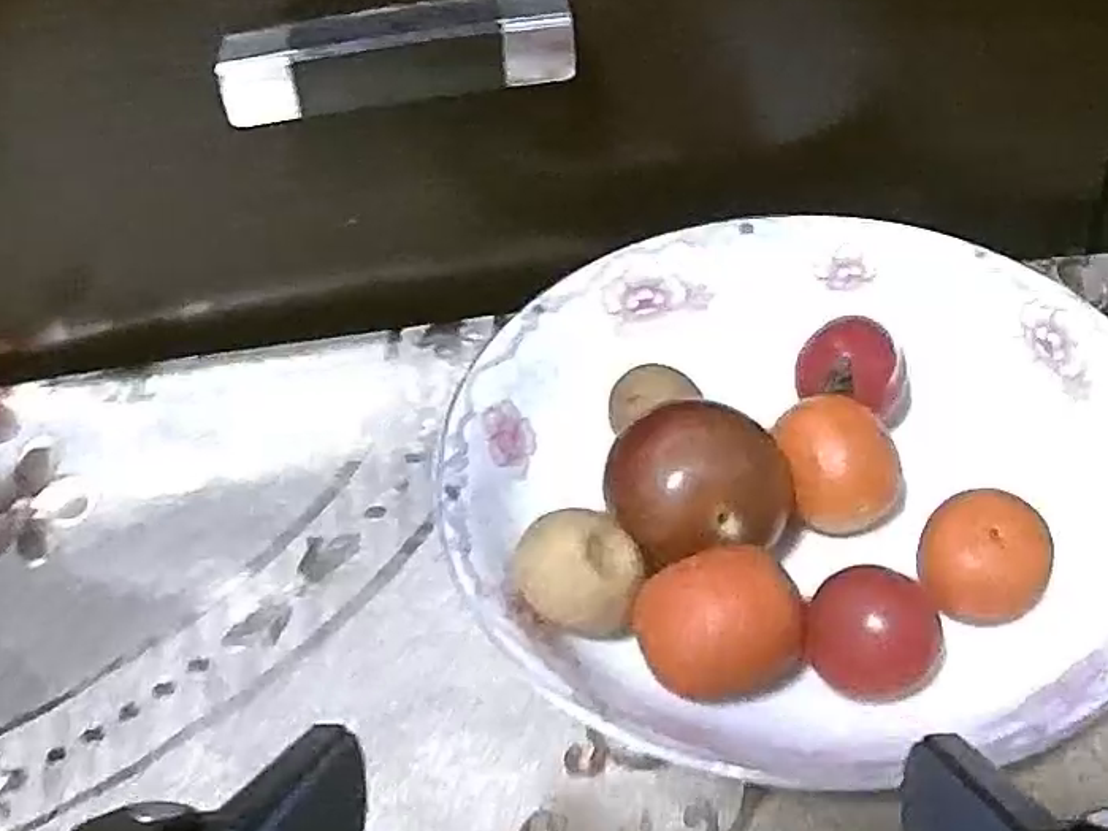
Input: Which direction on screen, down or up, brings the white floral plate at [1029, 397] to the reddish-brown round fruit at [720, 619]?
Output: down
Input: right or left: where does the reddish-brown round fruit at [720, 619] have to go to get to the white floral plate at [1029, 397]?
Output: right
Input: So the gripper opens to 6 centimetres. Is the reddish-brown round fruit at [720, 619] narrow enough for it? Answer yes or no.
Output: yes
